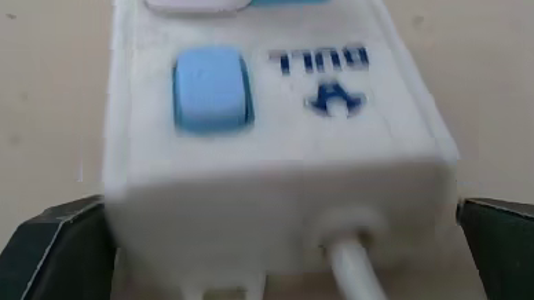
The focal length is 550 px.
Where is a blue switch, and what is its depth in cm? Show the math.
Location: (209, 92)
Edge pixels: (172, 93), (248, 87)
Span in pixels = √((248 − 172)² + (93 − 87)²) = 76 px
True span ≈ 1.3 cm
Distance = focal length × true span ÷ span in pixels = 550 × 1.3 ÷ 76 = 9.4 cm
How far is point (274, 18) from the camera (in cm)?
10.8
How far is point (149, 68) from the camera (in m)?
0.096
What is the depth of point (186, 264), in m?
0.093
